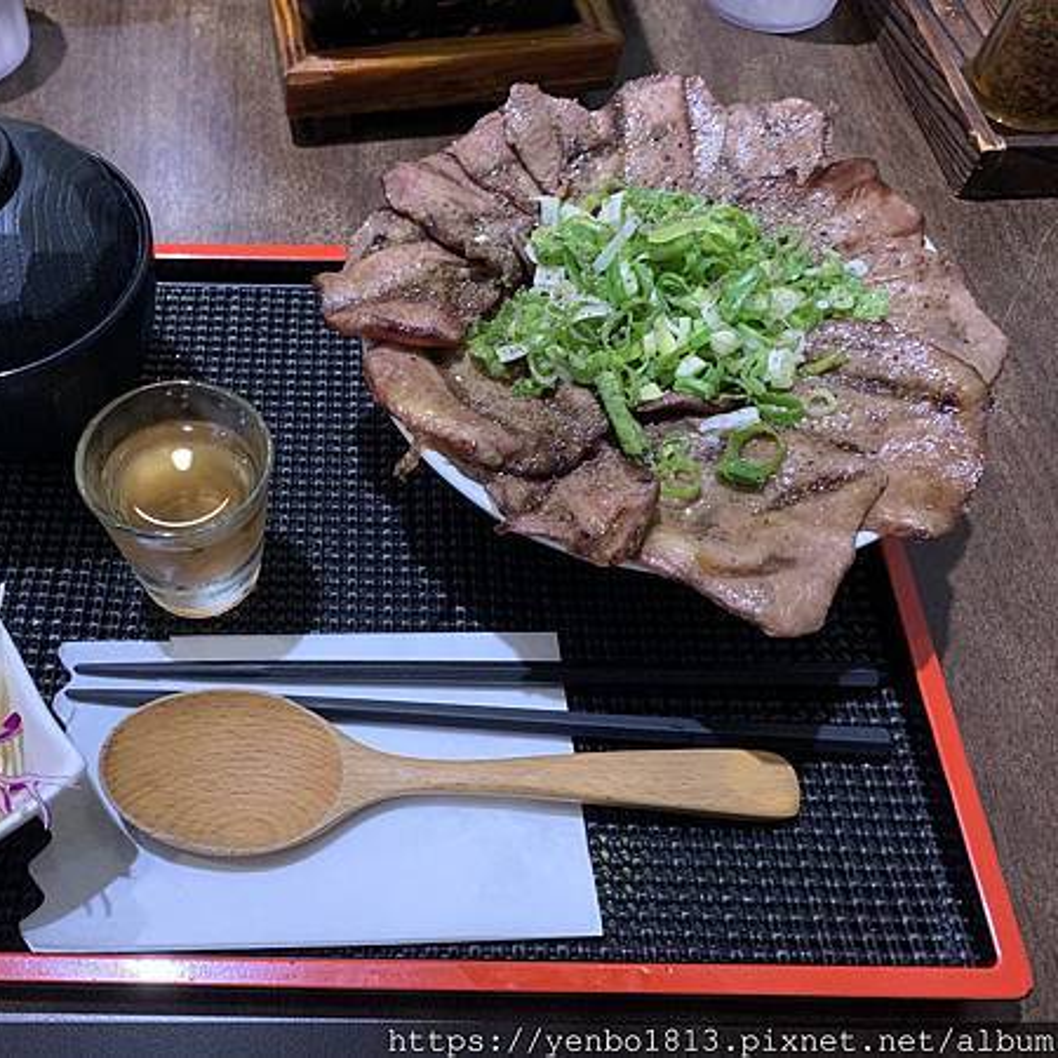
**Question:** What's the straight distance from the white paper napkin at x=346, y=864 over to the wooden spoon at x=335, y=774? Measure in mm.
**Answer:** Approx. 23 millimetres

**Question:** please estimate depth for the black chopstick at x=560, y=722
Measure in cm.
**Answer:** Approx. 40.3 centimetres

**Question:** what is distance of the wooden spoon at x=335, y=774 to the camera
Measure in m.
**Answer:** Approx. 0.393 metres

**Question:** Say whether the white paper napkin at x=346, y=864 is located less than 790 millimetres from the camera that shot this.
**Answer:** Yes

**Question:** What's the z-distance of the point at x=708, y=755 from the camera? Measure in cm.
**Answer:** Approx. 39.7 centimetres

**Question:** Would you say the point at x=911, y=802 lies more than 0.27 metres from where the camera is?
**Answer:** Yes

